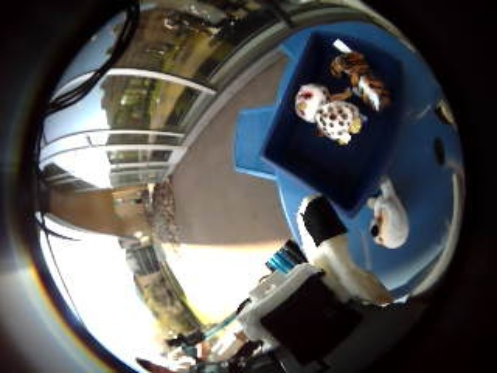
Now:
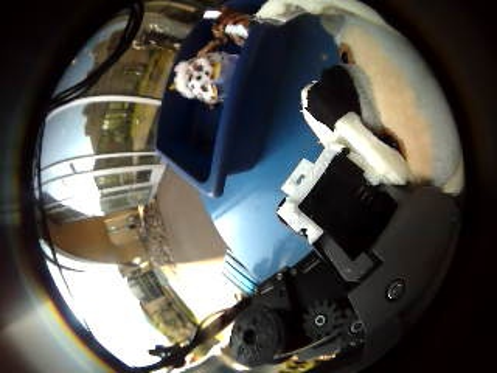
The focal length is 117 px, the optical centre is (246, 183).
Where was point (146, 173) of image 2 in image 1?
[166, 153]
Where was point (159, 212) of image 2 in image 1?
[171, 191]
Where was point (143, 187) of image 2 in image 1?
[159, 166]
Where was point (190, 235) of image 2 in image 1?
[203, 219]
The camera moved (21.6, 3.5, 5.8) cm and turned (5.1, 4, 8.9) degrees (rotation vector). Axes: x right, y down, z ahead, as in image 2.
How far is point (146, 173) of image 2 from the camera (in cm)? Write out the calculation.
Same point in image 1: (166, 153)
Lens distortion: too large to triangulate
Depth: about 213.6 cm
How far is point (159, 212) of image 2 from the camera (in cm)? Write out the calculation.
Same point in image 1: (171, 191)
Lens distortion: too large to triangulate
Depth: about 315.3 cm
